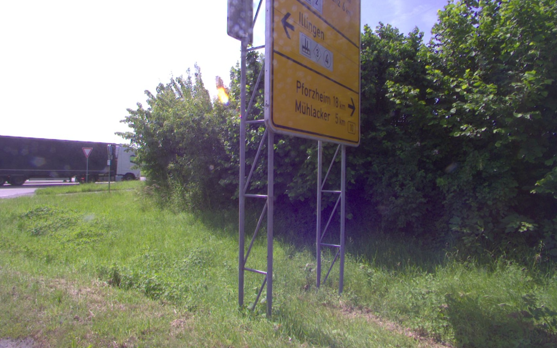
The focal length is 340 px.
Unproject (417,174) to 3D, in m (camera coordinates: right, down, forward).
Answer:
(2.80, 0.00, 7.11)

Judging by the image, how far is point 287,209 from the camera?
947cm

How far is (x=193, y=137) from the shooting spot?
434 inches

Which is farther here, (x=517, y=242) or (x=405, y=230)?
(x=405, y=230)

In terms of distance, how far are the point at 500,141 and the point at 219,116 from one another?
21.8ft

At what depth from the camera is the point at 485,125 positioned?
652 cm

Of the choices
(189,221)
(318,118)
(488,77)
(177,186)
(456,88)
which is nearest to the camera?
(318,118)

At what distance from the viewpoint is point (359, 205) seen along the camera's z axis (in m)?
8.73

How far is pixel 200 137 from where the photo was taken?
33.2ft

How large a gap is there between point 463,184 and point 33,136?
32.9m

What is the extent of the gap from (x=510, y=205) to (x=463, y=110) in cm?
180

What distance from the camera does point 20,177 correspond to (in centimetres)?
2803

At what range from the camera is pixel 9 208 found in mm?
12049

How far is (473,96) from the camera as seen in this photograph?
587 cm

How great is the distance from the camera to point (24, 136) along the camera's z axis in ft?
91.7

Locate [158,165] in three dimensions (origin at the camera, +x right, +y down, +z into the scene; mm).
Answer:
(-5211, -341, 14694)

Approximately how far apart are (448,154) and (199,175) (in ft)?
23.0

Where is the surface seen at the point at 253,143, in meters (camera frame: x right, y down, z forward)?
(-0.61, -0.71, 8.30)

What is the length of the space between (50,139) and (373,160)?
31139mm

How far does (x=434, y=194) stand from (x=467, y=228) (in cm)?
85

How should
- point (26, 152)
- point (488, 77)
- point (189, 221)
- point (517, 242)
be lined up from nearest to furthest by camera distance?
point (517, 242) → point (488, 77) → point (189, 221) → point (26, 152)

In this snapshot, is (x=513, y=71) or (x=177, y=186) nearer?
(x=513, y=71)

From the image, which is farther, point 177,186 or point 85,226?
point 177,186
